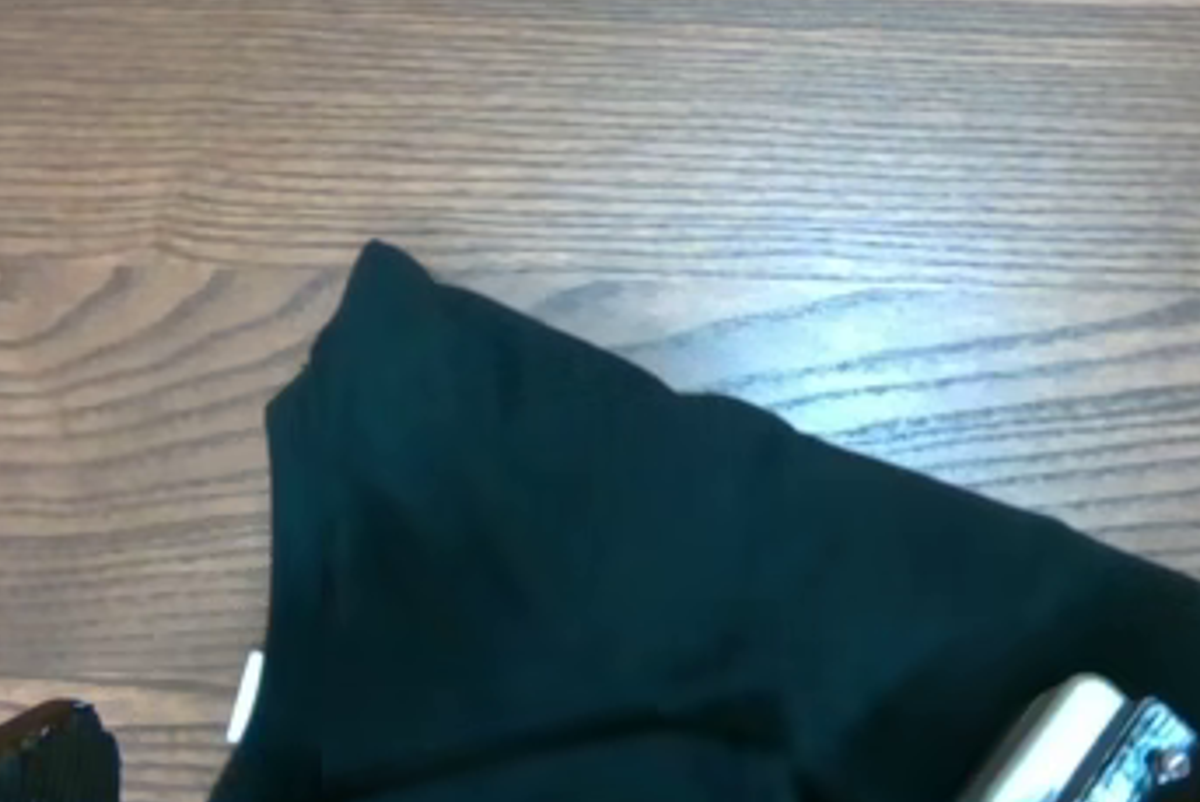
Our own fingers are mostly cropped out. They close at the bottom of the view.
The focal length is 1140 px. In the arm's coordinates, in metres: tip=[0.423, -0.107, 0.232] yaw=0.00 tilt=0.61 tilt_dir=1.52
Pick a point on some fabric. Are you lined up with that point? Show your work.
Fabric: pixel (669, 642)
Spot straight below the gripper: (626, 614)
Error right in the image ≈ 0.012 m
Error up in the image ≈ -0.007 m
Image right, in the arm's axes = (cos(yaw), sin(yaw)) = (cos(0.00), sin(0.00)) = (1.000, 0.000)
Image up, in the arm's axes = (-sin(yaw), cos(yaw)) = (0.000, 1.000)
Move = error right × image right + error up × image up = 0.012 × (1.000, 0.000) + (-0.007) × (0.000, 1.000) = (0.012, -0.007) m
New position = tip + move = (0.423, -0.107) + (0.012, -0.007) = (0.435, -0.114) m
Distance to move = √(0.012² + (-0.007)²) = 0.014 m
Lined up (within 0.02 m)? 0.014 < 0.02, so yes
